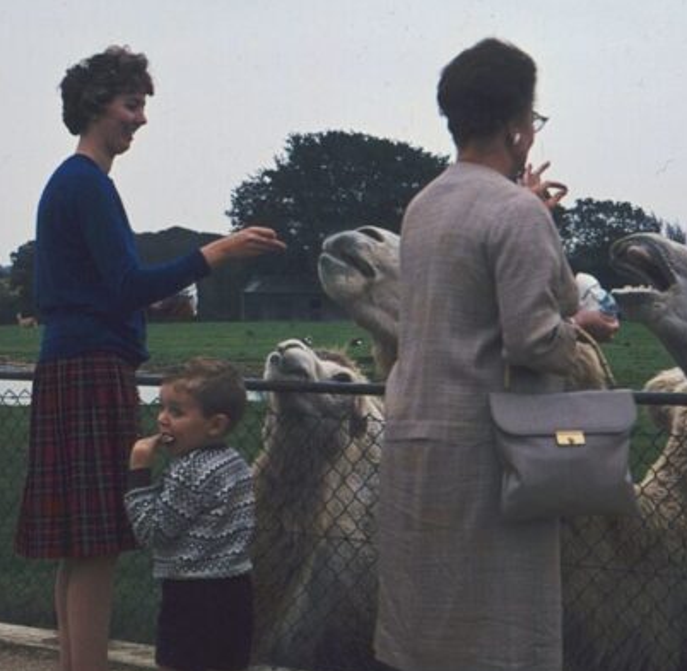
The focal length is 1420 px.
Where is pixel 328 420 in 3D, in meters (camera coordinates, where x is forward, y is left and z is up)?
(5.92, 0.06, -0.35)

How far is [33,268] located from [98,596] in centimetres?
106

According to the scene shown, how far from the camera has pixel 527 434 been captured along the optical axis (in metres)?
3.20

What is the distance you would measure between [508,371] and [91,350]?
1573 millimetres

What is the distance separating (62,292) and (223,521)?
1.06 m

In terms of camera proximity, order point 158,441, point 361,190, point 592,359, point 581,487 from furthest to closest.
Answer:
point 361,190 → point 592,359 → point 158,441 → point 581,487

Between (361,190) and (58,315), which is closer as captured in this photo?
(58,315)

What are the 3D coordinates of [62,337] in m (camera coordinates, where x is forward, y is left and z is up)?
(4.41, 0.87, 0.00)

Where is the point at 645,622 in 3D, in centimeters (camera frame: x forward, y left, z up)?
(522, -111, -105)

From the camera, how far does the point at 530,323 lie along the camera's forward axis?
126 inches

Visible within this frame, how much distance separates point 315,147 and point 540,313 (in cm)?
400

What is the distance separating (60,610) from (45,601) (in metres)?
3.12

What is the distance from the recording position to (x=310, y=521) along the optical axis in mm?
5968

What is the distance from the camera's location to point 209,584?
374 centimetres

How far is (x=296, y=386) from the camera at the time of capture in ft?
17.9

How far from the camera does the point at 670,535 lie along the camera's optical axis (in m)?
5.25

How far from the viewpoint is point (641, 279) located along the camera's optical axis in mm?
4637

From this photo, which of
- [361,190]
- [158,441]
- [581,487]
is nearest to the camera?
[581,487]

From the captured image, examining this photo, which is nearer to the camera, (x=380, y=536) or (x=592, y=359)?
(x=380, y=536)

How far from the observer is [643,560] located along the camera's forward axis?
5202 mm

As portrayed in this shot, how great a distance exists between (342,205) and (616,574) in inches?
86.9

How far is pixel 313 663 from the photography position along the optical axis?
5.83 m

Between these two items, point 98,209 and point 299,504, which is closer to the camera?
point 98,209
